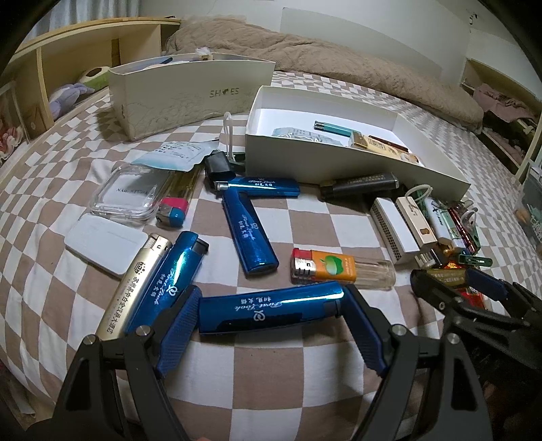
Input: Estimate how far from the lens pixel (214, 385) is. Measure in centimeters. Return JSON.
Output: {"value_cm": 8.4}
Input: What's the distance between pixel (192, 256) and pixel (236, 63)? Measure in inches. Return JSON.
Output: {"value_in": 13.7}
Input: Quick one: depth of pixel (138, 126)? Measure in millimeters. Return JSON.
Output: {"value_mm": 243}
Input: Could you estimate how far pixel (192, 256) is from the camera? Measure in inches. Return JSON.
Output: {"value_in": 4.9}
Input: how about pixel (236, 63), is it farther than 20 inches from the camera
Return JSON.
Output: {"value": false}
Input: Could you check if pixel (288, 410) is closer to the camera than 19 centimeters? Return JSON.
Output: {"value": true}
